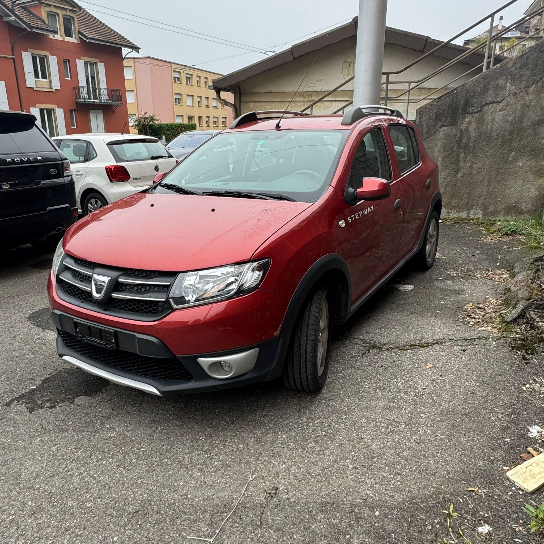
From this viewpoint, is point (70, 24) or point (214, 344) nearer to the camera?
point (214, 344)

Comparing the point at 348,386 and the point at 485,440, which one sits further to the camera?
the point at 348,386

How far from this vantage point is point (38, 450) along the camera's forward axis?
101 inches

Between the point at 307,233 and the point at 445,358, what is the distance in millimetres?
1528

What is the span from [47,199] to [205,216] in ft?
10.7

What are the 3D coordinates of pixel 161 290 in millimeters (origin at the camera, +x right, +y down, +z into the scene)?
(-557, 92, 2457)

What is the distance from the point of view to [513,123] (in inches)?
294

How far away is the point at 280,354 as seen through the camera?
261 centimetres

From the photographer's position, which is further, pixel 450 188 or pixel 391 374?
pixel 450 188

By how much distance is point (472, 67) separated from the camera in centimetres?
1174

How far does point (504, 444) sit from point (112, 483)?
2.01m

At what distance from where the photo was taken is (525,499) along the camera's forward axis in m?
2.20

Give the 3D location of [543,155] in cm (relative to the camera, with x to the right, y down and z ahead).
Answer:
(413, -177, 738)

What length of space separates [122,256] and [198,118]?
67278 mm

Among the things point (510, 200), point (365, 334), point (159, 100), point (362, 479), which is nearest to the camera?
point (362, 479)

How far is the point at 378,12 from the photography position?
6.88 metres

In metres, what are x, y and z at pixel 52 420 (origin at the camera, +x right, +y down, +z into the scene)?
(-1.28, 0.86, 2.83)

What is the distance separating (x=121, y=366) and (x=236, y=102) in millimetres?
11779

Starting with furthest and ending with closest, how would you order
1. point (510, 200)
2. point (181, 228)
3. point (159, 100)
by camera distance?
1. point (159, 100)
2. point (510, 200)
3. point (181, 228)

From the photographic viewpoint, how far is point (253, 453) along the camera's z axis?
254cm

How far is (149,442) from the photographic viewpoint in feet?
8.63

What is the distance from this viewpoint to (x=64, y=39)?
32.3 meters

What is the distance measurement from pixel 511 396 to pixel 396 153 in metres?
2.25
